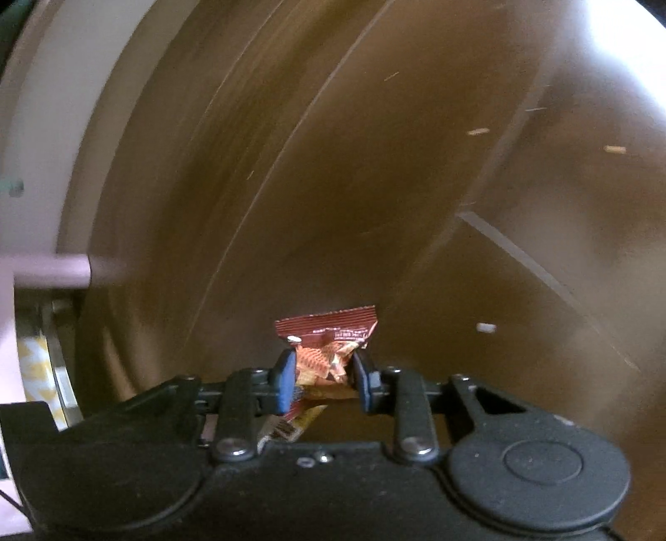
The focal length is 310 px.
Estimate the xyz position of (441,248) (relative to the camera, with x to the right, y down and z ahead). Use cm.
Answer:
(7.4, -1.6, 20.3)

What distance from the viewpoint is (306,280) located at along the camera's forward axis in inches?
10.29

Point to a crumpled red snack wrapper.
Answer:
(333, 328)

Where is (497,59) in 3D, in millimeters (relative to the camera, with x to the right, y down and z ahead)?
(130, -170, 178)

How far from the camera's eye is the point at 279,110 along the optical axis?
0.286m

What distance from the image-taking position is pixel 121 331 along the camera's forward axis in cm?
45.9

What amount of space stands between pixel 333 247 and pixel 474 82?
0.587 feet

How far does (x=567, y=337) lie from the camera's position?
0.504 feet

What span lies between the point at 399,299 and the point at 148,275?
37.0 cm

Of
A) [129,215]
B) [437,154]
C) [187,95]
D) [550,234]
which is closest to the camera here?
[550,234]

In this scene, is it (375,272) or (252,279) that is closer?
(375,272)

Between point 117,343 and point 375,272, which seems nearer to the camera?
point 375,272

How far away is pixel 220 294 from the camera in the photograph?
314 mm

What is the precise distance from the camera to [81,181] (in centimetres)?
45.4

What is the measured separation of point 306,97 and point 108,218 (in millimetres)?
465

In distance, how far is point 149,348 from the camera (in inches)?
15.78

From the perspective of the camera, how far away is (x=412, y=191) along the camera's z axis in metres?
0.218

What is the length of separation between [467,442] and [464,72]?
25.0cm
